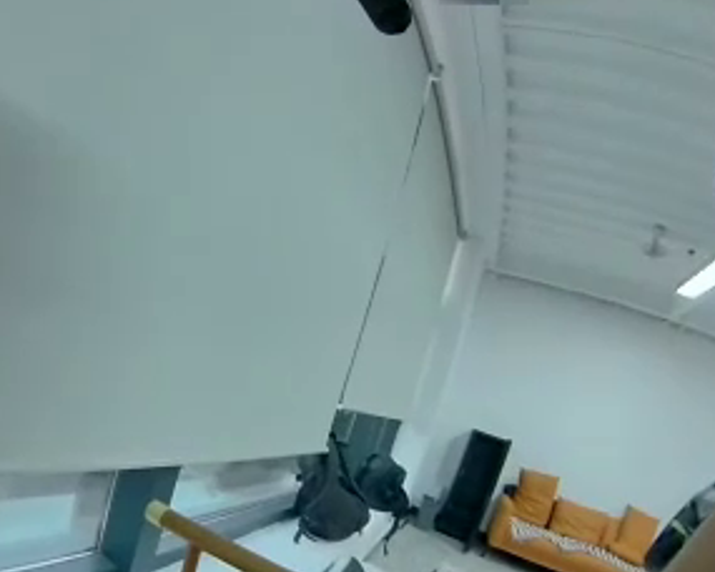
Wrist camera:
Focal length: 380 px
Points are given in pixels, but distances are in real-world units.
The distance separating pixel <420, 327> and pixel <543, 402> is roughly 2.2 m.
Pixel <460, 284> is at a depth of 3.5 m.
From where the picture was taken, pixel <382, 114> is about 1.4 m away.
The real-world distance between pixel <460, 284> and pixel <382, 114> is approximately 2.3 m.
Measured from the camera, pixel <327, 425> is 1.3 m away.
